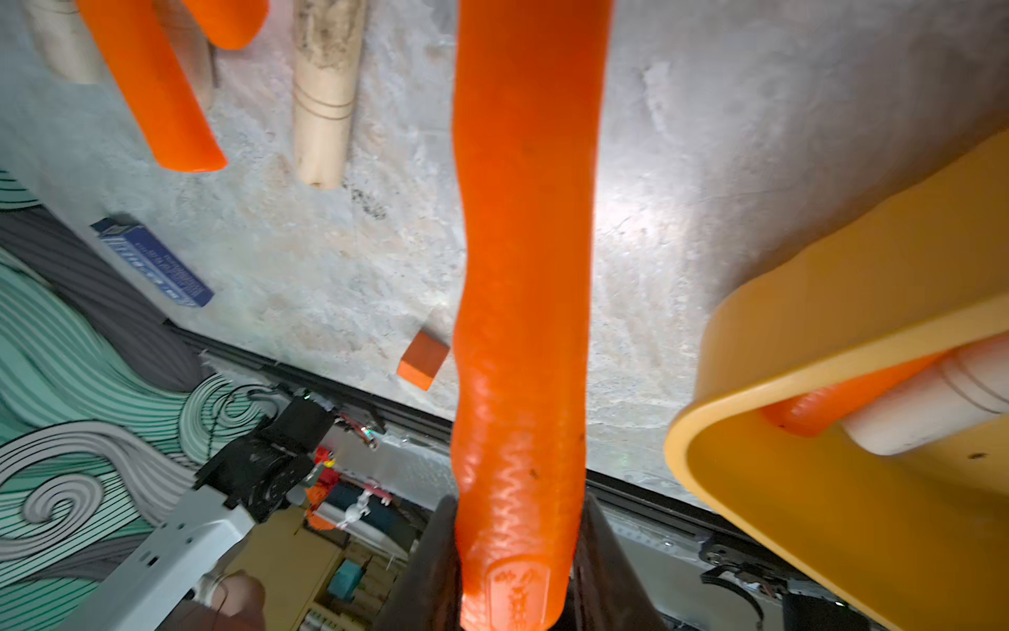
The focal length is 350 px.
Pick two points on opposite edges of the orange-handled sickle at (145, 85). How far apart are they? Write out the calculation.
Real size ≈ 2.6 cm
Edges: (124, 97), (180, 68)
Size in pixels = √((180 − 124)² + (97 − 68)²) = 63 px
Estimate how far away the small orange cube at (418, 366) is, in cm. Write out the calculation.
Real size ≈ 3.8 cm
Edges: (410, 382), (434, 339)
Size in pixels = √((434 − 410)² + (382 − 339)²) = 49 px
Depth = focal length × real size ÷ size in pixels = 350 × 3.8 ÷ 49 = 27.1 cm
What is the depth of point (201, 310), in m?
0.465
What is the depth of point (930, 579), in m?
0.179
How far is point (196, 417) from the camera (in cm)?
65.7
